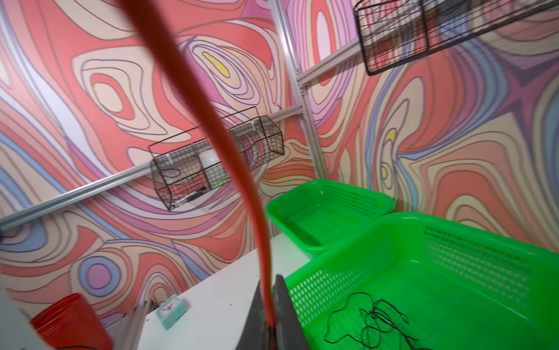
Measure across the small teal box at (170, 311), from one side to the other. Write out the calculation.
True span ≈ 6.0 cm
Opposite edges: (163, 303), (177, 319)
Span in the image = √((177 - 163)² + (319 - 303)²) = 21 px
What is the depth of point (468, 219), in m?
0.408
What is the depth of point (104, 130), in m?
0.549
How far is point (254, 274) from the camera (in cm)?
56.1
